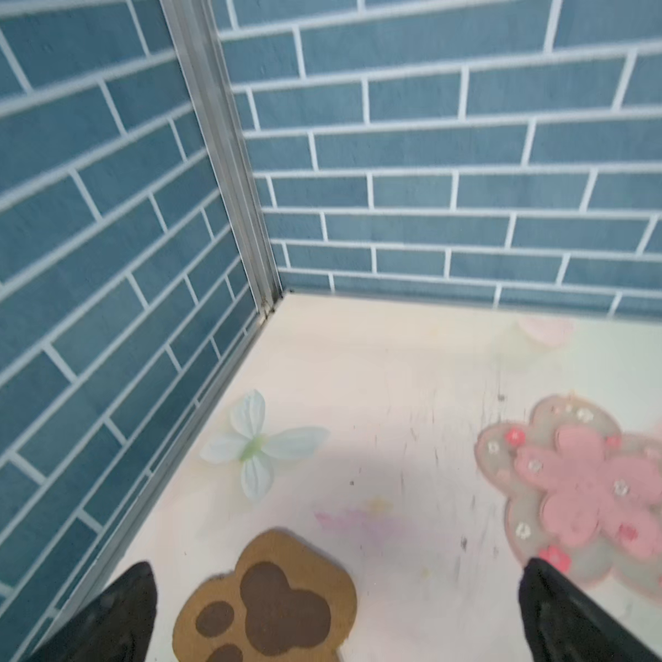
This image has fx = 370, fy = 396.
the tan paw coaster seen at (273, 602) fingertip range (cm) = 19.3
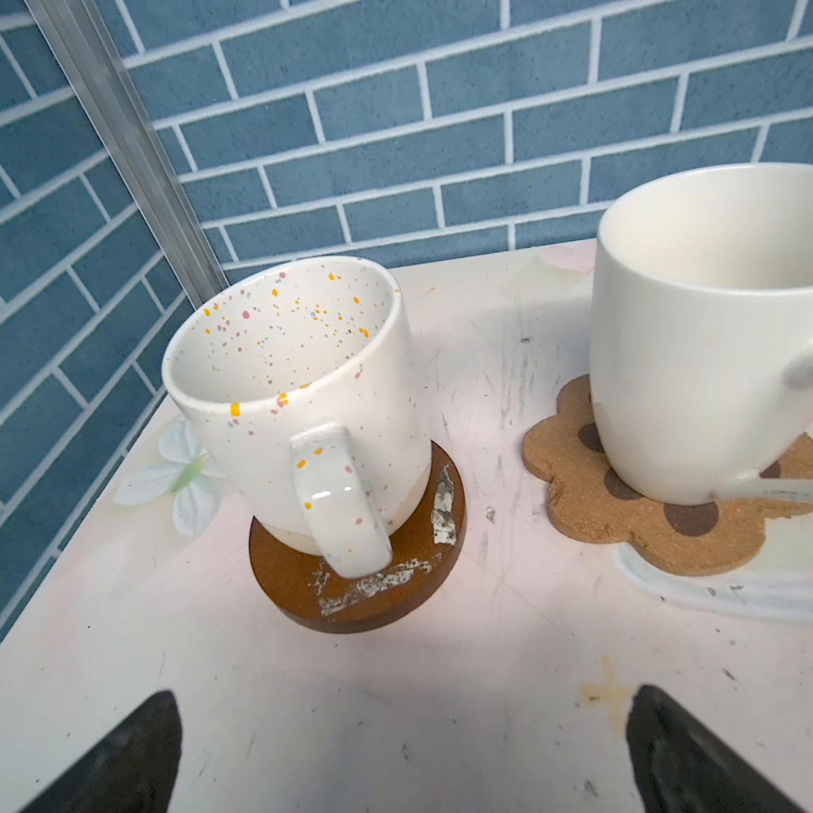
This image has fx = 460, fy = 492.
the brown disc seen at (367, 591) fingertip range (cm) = 9.8
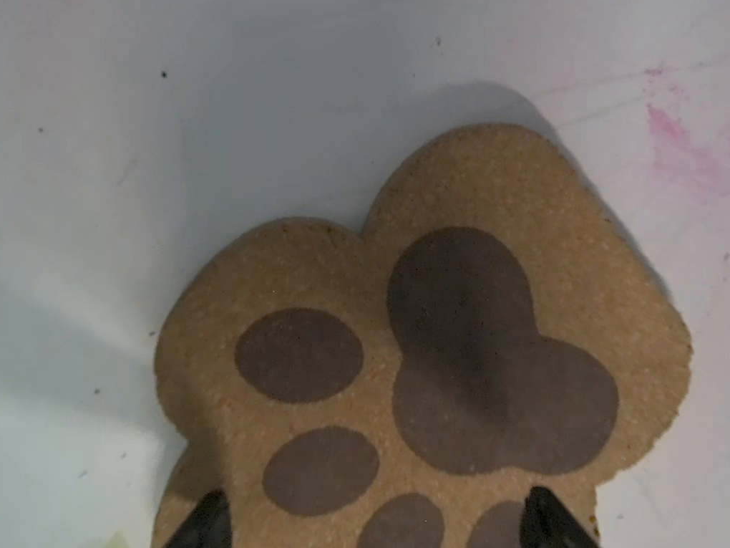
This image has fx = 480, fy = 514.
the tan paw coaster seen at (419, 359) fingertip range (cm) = 2.6
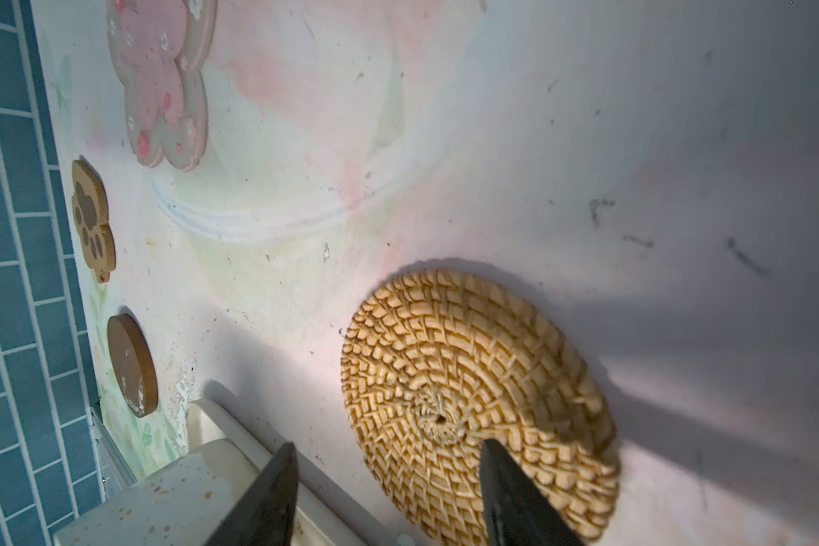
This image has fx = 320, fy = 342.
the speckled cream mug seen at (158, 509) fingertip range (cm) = 15.5
